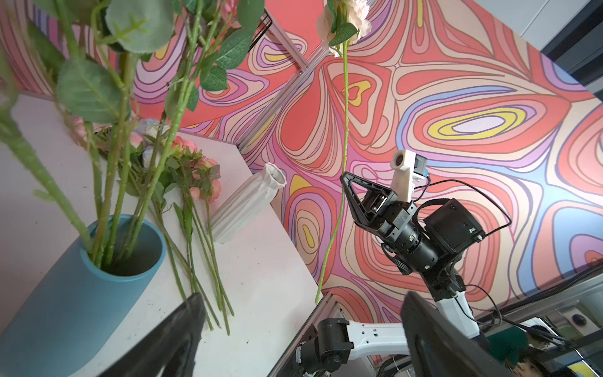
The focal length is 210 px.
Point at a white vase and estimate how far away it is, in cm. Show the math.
Pixel: (256, 193)
Opposite edges: (213, 235), (280, 169)
Apparent size = √((280 - 213)² + (235 - 169)²) = 94 px
Actual size ≈ 23.7 cm
Distance from the camera = focal length × actual size / apparent size = 210 × 23.7 / 94 = 52.9 cm
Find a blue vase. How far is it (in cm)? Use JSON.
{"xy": [66, 321], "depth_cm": 19.7}
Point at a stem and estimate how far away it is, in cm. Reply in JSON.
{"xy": [346, 43], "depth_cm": 28.8}
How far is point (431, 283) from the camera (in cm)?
35.9
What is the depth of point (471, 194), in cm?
64.2
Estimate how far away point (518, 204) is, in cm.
59.8
